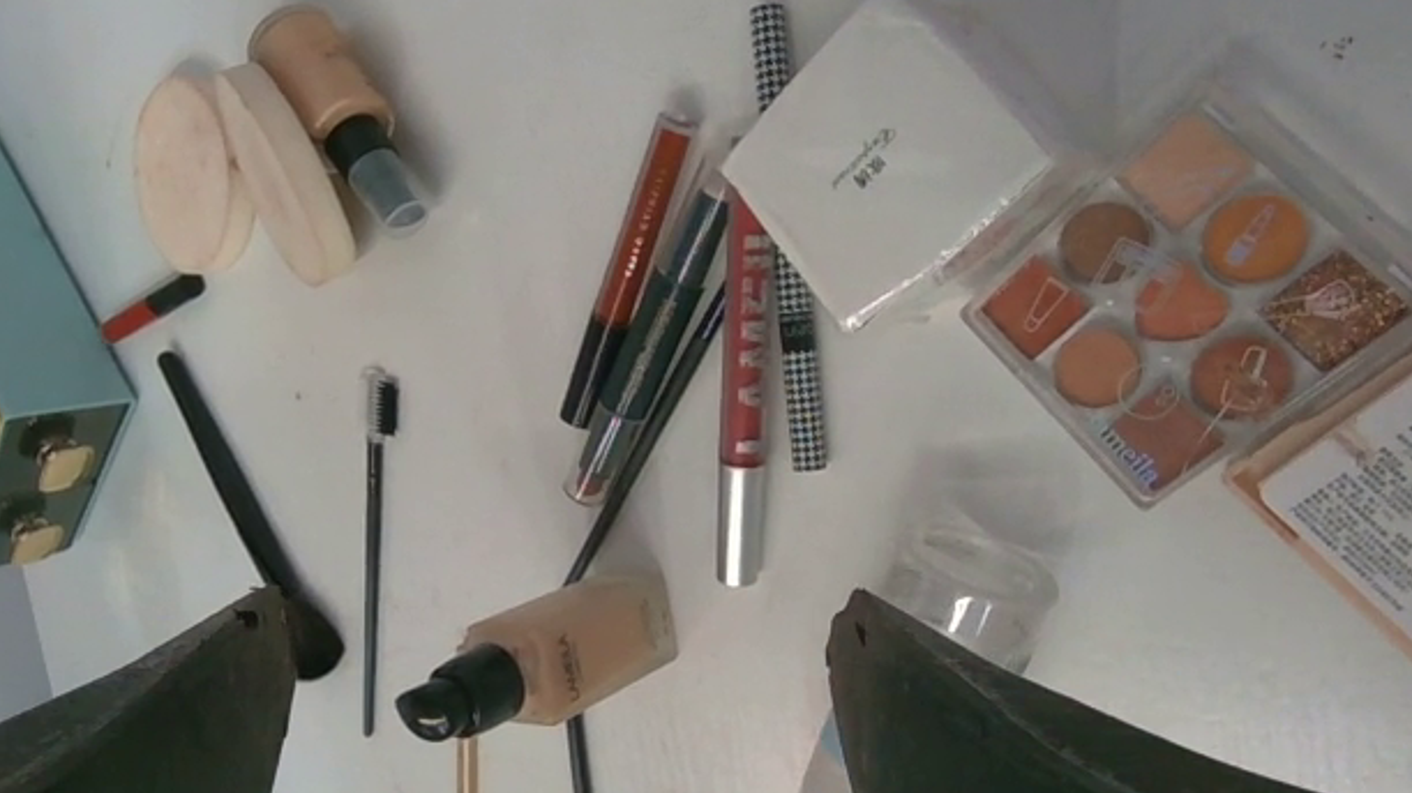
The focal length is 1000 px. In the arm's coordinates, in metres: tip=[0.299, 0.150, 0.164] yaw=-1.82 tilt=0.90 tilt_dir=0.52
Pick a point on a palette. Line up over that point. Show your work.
Palette: at (1219, 289)
Where the gripper would land: (955, 427)
Gap right in the image ≈ 0.056 m
Gap up in the image ≈ 0.040 m
Image right, in the arm's axes = (cos(yaw), sin(yaw)) = (cos(-1.82), sin(-1.82)) = (-0.247, -0.969)
Image up, in the arm's axes = (-sin(yaw), cos(yaw)) = (0.969, -0.247)
Move = gap right · image right + gap up · image up = 0.056 · (-0.247, -0.969) + 0.040 · (0.969, -0.247) = (0.025, -0.064) m
Target = tip + move = (0.299, 0.150) + (0.025, -0.064) = (0.324, 0.086) m
Length of the move = √(0.025² + (-0.064)²) = 0.069 m
Lined up before the move (within 0.02 m)? 0.069 ≥ 0.02, so no
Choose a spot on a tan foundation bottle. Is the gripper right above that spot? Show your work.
Tan foundation bottle: at (580, 642)
Where the gripper would land: (955, 427)
Gap right in the image ≈ -0.091 m
Gap up in the image ≈ -0.074 m
Image right, in the arm's axes = (cos(yaw), sin(yaw)) = (cos(-1.82), sin(-1.82)) = (-0.247, -0.969)
Image up, in the arm's axes = (-sin(yaw), cos(yaw)) = (0.969, -0.247)
Move = gap right · image right + gap up · image up = -0.091 · (-0.247, -0.969) + (-0.074) · (0.969, -0.247) = (-0.049, 0.106) m
Target = tip + move = (0.299, 0.150) + (-0.049, 0.106) = (0.250, 0.256) m
Length of the move = √((-0.049)² + 0.106²) = 0.117 m
Lined up (within 0.02 m)? 0.117 ≥ 0.02, so no
